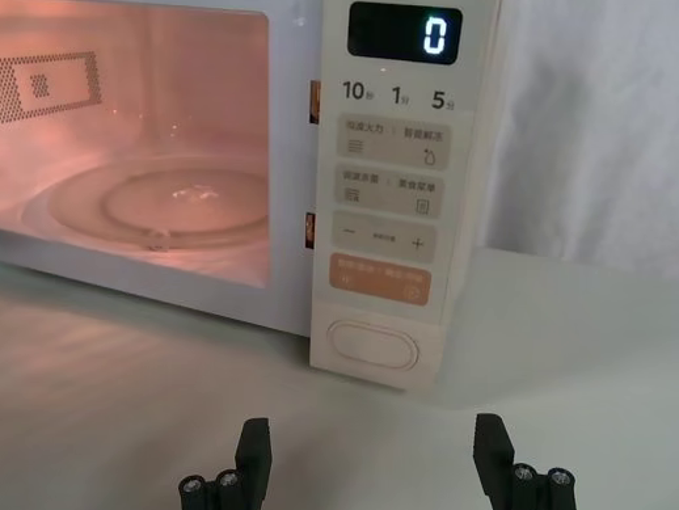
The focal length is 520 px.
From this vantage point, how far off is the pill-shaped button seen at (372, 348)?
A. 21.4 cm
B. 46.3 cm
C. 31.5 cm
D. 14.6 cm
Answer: C
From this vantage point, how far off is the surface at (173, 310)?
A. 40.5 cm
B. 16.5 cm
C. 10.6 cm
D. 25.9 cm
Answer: A
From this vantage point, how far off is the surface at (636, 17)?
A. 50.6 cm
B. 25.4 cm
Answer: A
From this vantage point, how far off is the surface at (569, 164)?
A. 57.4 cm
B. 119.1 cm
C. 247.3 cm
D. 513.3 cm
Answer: A
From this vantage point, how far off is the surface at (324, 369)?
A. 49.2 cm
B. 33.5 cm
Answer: B
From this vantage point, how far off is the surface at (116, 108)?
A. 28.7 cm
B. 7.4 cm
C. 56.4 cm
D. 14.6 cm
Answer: C
